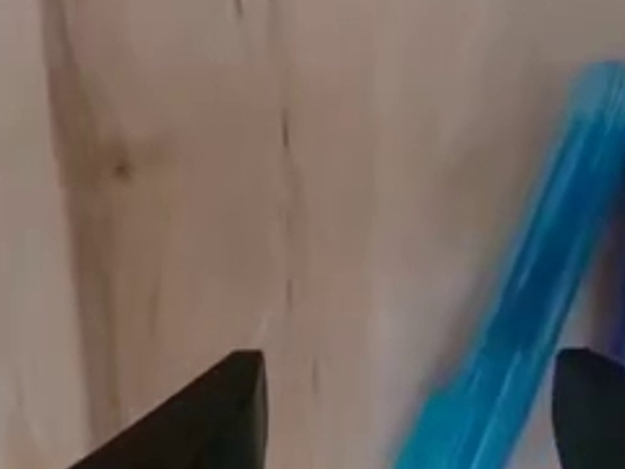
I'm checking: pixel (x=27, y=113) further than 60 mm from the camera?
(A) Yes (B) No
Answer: A
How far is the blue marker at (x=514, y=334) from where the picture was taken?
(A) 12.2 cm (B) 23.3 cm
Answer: A
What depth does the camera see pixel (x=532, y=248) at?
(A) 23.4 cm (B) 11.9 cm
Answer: B
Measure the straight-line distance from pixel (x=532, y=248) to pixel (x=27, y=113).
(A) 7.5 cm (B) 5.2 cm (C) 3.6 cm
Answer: A
